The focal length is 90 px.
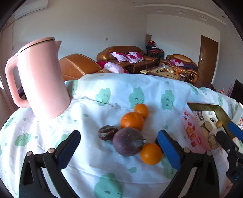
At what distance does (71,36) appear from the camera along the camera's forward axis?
5.032ft

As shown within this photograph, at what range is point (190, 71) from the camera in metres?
2.32

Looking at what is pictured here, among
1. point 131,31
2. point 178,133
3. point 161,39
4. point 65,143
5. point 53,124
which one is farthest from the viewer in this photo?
point 161,39

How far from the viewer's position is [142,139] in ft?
0.42

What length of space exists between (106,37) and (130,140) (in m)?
2.94

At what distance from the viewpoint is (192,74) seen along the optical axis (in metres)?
2.26

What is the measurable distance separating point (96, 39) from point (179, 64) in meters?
2.86

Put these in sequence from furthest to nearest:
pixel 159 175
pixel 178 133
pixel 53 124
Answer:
pixel 53 124, pixel 178 133, pixel 159 175

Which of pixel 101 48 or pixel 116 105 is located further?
pixel 101 48

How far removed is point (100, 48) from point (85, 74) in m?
1.85

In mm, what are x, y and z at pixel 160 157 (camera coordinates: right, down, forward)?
(65, 83, 116)

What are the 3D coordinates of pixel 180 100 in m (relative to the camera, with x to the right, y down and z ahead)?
(0.185, -0.012, 0.234)

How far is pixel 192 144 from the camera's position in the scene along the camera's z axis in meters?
0.14

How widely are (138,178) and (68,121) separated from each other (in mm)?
195

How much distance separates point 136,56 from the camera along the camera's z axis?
2.61m

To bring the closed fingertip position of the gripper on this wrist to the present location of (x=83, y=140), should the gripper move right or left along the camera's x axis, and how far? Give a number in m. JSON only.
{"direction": "left", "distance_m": 0.069}

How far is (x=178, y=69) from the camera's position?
1759 mm

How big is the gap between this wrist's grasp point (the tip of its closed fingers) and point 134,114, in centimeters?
6.4

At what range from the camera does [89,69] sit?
97.8cm

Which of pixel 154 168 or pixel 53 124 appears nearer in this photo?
pixel 154 168

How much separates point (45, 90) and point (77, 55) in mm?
1108

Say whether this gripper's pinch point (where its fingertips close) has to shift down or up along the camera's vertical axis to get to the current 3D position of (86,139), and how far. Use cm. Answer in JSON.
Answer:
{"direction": "down", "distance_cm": 3.3}

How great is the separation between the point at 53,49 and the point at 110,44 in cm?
283.9

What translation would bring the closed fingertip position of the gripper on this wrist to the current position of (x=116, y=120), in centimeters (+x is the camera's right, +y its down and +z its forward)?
(-0.5, 0.4, 8.6)

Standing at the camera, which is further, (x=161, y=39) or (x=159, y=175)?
(x=161, y=39)

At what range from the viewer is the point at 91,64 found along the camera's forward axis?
1013 mm

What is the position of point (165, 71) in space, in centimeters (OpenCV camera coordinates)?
(97.9, -69.1, 168.3)
